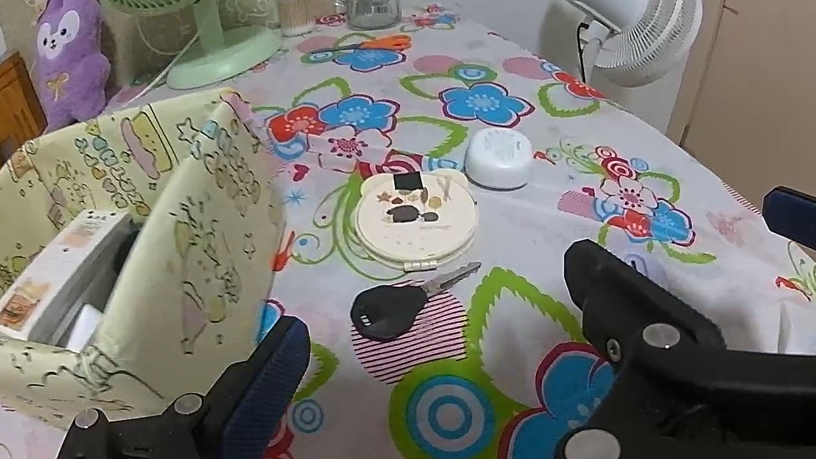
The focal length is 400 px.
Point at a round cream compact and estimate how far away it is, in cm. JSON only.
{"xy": [414, 217], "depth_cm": 23.2}
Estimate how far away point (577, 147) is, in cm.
30.1
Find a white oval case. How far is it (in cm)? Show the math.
Position in the image: (497, 158)
Endpoints: (464, 154), (532, 164)
Size in pixels = sqrt((532 - 464)^2 + (164 - 154)^2) = 69 px
True size ≈ 4.5 cm
Distance from the camera = focal length * true size / size in pixels = 400 * 4.5 / 69 = 26.1 cm
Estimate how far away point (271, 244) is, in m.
0.21
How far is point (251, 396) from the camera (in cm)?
7.4
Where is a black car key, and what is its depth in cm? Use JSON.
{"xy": [387, 310], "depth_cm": 19.1}
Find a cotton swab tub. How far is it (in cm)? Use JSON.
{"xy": [293, 7], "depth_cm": 49.0}
